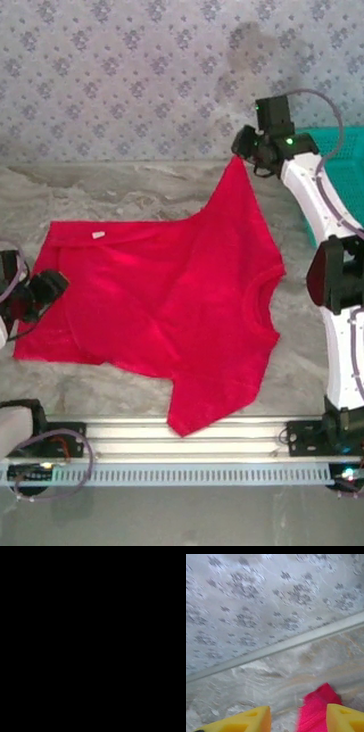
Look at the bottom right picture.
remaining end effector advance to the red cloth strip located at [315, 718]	0.131 m
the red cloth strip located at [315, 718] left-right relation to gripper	right
